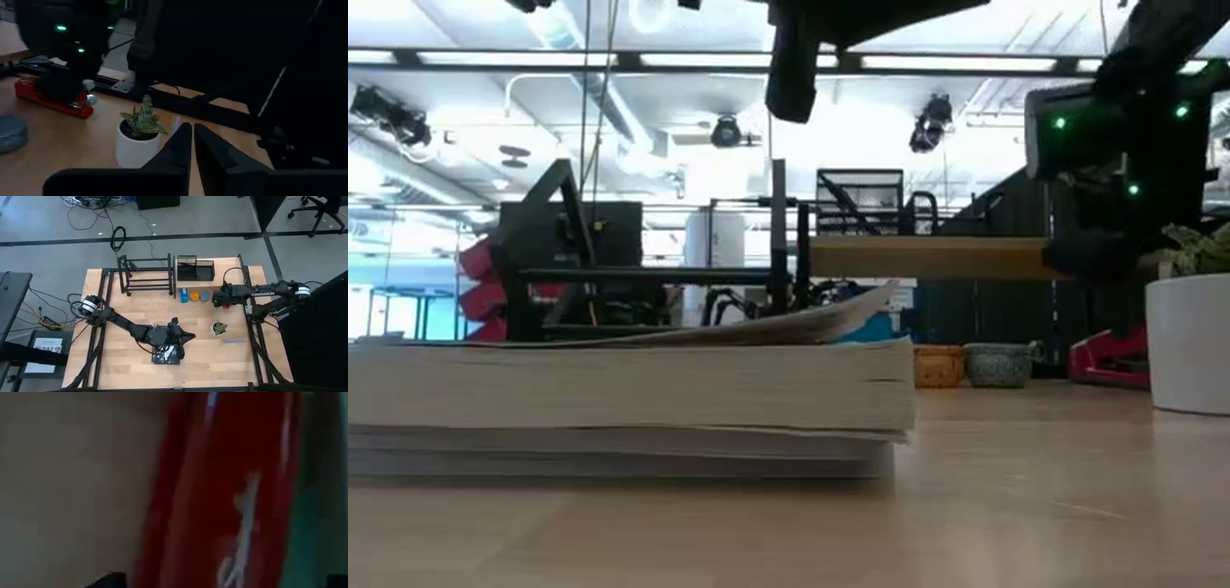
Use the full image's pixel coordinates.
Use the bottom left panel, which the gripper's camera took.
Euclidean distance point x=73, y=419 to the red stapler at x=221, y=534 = 91 millimetres
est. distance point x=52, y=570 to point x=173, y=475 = 68 millimetres
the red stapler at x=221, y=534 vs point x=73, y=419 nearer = the red stapler at x=221, y=534
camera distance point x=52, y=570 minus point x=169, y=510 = 30 millimetres
